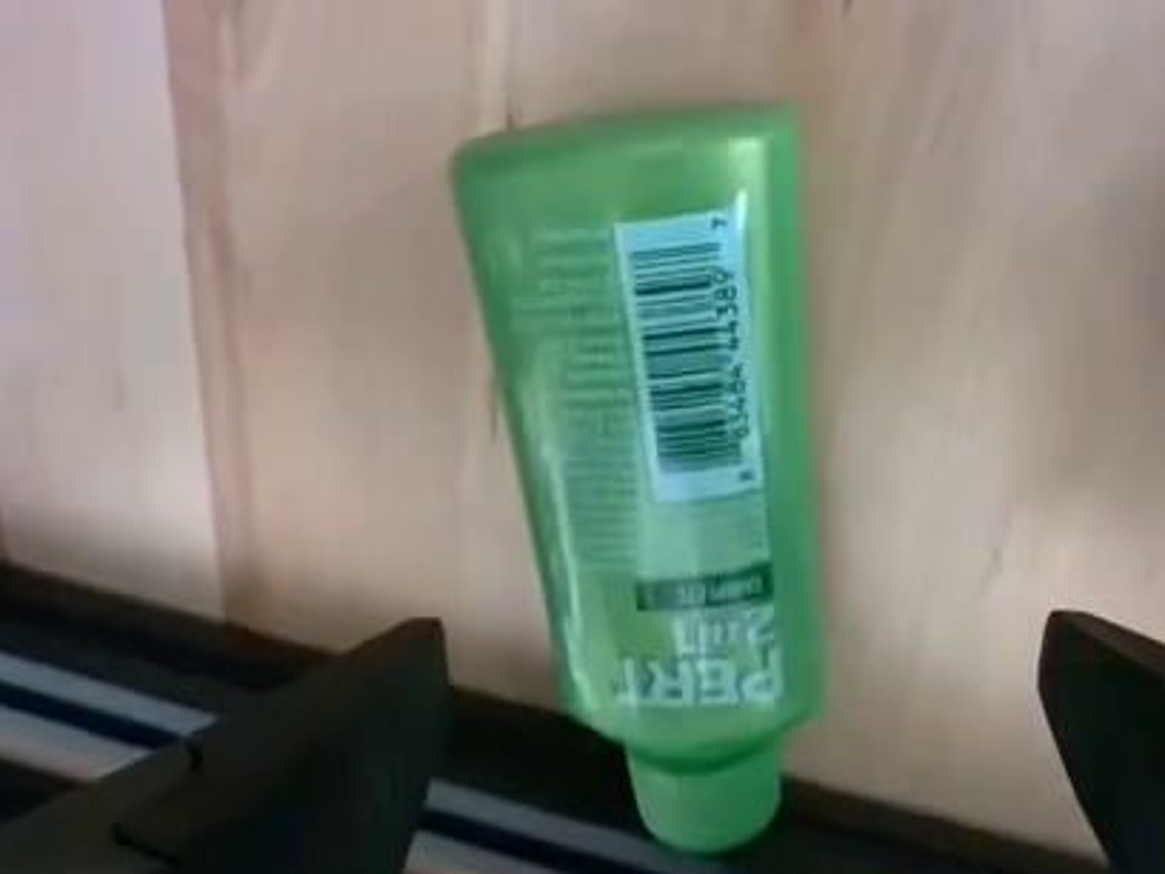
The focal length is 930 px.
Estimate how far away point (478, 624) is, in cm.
15.4
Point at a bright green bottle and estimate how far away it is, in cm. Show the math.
Location: (638, 429)
Endpoints: (522, 490), (813, 475)
Apparent span = √((813 − 522)² + (490 − 475)²) = 291 px
Physical span ≈ 3.5 cm
Depth = focal length × physical span ÷ apparent span = 930 × 3.5 ÷ 291 = 11.2 cm
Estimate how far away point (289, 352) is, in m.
0.14
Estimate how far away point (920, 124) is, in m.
0.11
